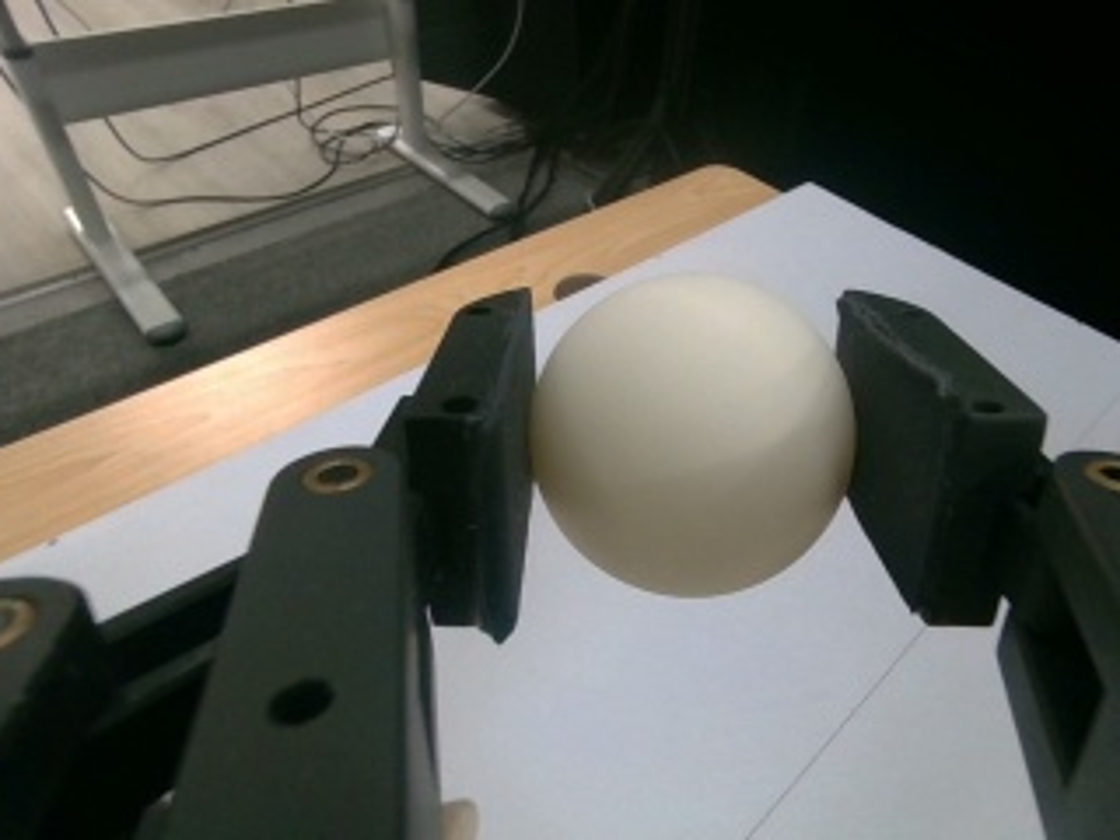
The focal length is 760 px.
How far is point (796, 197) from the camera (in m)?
0.654
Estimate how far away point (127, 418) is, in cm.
43.3
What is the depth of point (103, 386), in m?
1.352
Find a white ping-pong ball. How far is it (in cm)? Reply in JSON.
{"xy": [691, 428], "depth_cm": 9.7}
